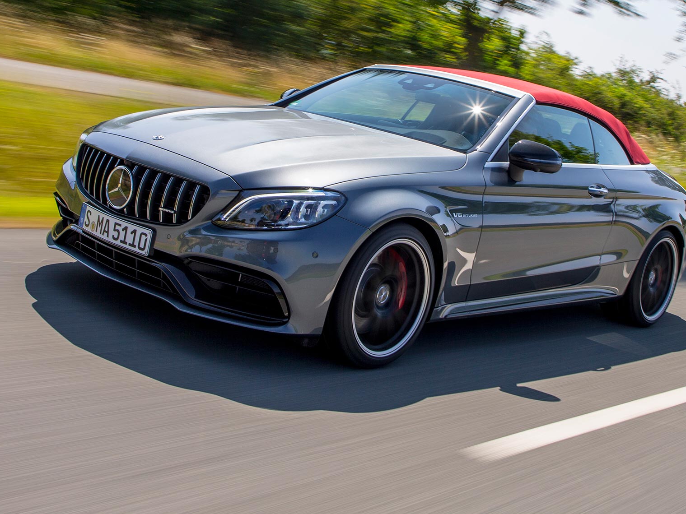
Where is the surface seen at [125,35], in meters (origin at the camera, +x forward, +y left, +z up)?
(16.08, 3.86, 3.92)

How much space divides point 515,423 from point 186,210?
166 centimetres

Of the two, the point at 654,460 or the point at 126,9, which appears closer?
the point at 654,460

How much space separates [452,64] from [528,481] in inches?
645

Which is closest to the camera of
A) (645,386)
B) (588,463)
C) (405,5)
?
(588,463)

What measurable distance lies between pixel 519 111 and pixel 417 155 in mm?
881

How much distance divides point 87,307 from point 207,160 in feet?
3.33

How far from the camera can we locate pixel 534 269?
4.88 m

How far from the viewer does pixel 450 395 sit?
13.4 feet

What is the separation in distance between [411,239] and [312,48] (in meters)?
15.3

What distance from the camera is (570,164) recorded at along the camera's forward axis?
16.8 feet

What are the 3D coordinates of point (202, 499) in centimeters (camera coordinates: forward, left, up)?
(274, 42, -74)

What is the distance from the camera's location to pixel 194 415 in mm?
3351

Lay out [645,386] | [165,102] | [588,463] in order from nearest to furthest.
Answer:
[588,463]
[645,386]
[165,102]

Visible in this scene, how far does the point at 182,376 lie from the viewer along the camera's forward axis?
3.69 metres

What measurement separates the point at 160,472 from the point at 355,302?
139 cm

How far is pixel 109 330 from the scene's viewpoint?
403cm

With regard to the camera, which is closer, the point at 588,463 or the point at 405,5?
the point at 588,463

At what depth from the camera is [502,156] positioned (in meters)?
4.60

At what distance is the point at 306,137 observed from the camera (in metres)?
4.25

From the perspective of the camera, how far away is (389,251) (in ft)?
13.5

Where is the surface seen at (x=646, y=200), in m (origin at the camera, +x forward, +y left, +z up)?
(5.70, -1.92, 0.36)

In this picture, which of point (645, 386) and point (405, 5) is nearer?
point (645, 386)
